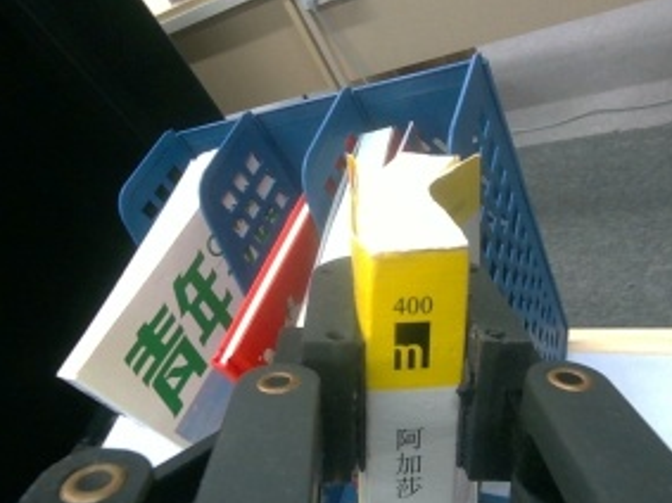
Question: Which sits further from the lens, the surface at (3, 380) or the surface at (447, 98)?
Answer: surface at (3, 380)

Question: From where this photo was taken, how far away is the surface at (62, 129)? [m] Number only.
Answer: 1.40

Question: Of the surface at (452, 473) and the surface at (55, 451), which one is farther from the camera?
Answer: surface at (55, 451)

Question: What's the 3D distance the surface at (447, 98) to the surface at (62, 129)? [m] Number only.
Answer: 1.38

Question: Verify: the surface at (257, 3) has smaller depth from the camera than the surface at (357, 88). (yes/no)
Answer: No

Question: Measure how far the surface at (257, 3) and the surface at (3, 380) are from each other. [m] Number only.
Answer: 1.25

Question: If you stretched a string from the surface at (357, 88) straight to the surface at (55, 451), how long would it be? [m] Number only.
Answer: 1.52

